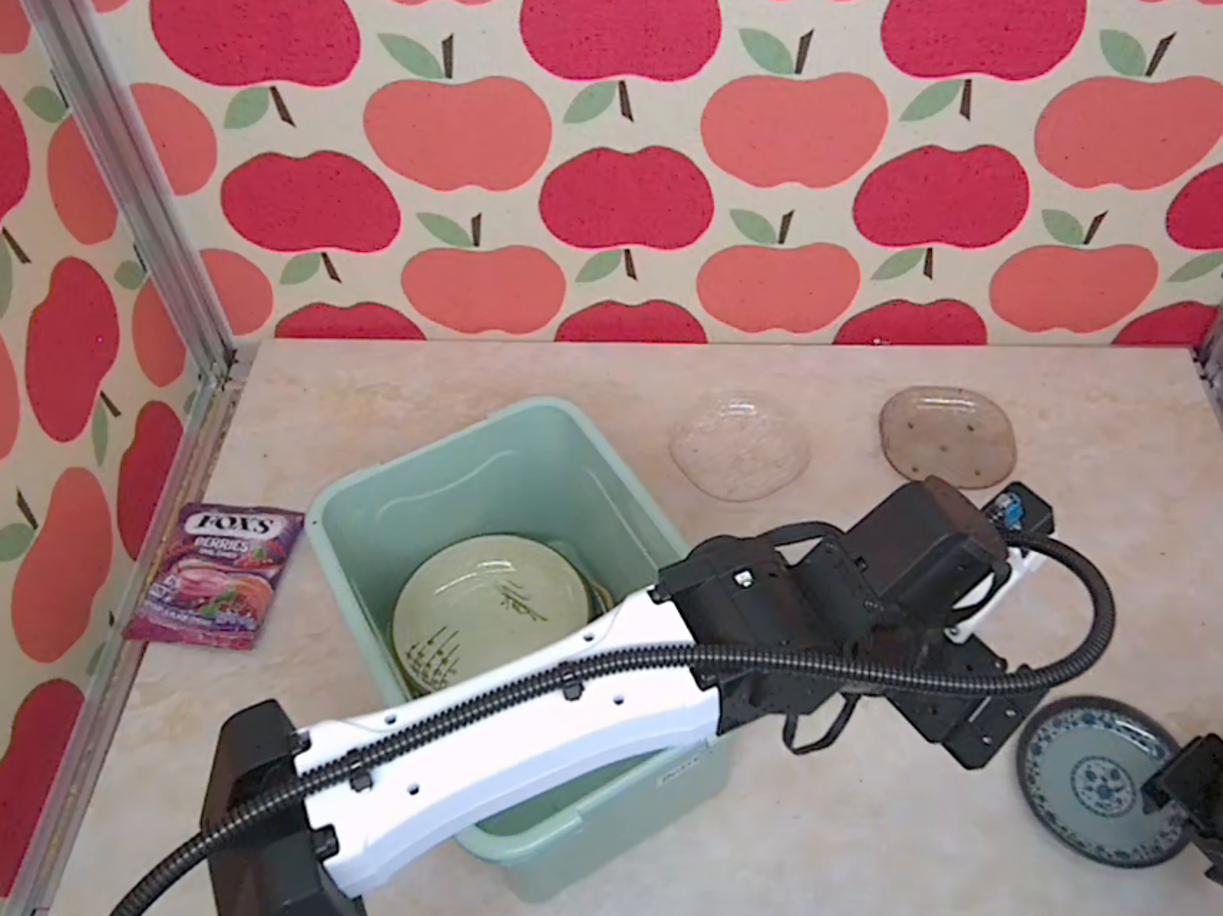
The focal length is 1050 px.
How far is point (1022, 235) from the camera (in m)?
1.16
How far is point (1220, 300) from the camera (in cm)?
122.2
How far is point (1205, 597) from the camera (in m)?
1.03
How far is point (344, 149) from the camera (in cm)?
108.0
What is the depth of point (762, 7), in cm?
97.3
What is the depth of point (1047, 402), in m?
1.18
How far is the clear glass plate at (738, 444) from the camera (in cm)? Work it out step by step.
Physical size ~ 15.3 cm
Endpoints: (668, 444), (809, 444)
Apparent size = 809 - 668 = 141 px
Depth = focal length * physical size / apparent size = 1050 * 15.3 / 141 = 113.9 cm
